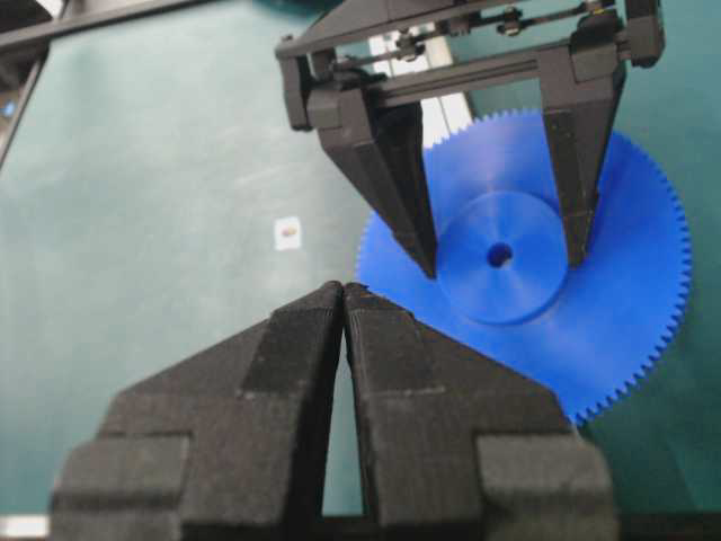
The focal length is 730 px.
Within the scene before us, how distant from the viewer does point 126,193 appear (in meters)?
0.57

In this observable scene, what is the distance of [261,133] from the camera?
23.41 inches

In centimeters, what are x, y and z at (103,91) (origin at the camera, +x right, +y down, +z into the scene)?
(-23.8, -17.8, 68.9)

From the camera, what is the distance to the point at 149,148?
611 millimetres

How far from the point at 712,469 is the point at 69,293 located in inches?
16.01

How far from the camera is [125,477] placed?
0.08m

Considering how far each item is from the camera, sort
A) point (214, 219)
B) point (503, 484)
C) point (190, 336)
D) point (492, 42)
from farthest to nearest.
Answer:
point (492, 42), point (214, 219), point (190, 336), point (503, 484)

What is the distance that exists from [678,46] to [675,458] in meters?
0.36

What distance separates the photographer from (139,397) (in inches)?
3.30

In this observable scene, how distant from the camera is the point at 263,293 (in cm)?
46.9

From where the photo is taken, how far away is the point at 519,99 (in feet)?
1.84

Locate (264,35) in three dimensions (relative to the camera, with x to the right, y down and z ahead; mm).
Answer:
(-88, -237, 705)

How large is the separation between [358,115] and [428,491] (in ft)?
0.60

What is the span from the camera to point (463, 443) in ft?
0.26

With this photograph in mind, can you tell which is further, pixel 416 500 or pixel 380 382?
pixel 380 382

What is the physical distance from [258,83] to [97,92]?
0.535 ft

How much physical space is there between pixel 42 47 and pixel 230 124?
326 millimetres

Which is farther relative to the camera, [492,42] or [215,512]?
[492,42]

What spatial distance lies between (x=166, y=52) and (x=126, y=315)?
345 millimetres

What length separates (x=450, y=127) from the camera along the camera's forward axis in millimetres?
525

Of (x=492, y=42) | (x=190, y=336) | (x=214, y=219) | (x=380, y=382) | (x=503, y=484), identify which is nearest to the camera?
(x=503, y=484)

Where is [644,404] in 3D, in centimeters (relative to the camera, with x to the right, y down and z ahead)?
(14.5, 6.2, 36.7)

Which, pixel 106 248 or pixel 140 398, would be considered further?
pixel 106 248
